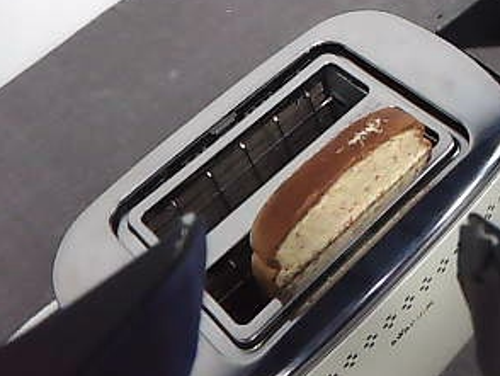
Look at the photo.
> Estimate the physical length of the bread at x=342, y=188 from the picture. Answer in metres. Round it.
I'd put the bread at x=342, y=188 at 0.11m.
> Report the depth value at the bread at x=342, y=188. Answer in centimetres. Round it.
Close to 36cm.
